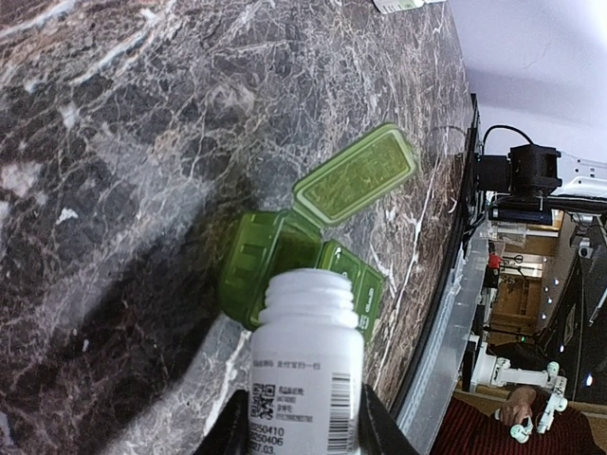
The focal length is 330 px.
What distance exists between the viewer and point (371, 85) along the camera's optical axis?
0.618ft

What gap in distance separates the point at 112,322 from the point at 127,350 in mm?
10

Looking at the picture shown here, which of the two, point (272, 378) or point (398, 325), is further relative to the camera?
point (398, 325)

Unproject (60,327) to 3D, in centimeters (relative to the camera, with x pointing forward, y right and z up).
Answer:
(6.7, -6.1, -2.6)

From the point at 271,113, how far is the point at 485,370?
1.119m

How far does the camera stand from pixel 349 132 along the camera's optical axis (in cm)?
17.1

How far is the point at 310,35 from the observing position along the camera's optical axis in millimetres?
137

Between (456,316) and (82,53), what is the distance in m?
0.584

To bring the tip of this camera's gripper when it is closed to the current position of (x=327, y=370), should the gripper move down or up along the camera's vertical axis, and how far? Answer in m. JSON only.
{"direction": "up", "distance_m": 0.020}

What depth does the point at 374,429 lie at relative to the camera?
66 millimetres

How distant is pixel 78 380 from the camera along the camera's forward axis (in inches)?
2.76

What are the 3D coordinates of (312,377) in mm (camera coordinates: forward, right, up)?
(72, 4, -35)

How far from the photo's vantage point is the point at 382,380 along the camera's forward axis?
25.1 cm

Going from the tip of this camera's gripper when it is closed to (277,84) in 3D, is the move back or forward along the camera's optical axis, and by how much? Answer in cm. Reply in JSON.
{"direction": "forward", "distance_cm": 3.1}

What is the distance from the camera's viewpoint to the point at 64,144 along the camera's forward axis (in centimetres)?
6.5

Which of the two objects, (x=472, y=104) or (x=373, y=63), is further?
(x=472, y=104)

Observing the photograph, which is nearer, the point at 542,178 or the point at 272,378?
the point at 272,378

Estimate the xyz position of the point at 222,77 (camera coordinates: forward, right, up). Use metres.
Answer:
(0.102, -0.025, 0.052)

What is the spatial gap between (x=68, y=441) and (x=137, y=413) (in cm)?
2.5

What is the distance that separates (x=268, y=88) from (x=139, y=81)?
0.180ft

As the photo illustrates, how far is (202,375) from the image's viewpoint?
106 mm

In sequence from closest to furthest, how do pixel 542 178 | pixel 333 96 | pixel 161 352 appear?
1. pixel 161 352
2. pixel 333 96
3. pixel 542 178

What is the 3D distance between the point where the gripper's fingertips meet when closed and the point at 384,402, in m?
0.222

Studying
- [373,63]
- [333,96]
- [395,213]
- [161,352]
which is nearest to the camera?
[161,352]

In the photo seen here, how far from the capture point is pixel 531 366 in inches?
74.84

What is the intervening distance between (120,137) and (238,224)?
0.051m

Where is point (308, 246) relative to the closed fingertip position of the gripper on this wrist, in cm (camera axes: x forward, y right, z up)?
(2.3, 0.2, 4.8)
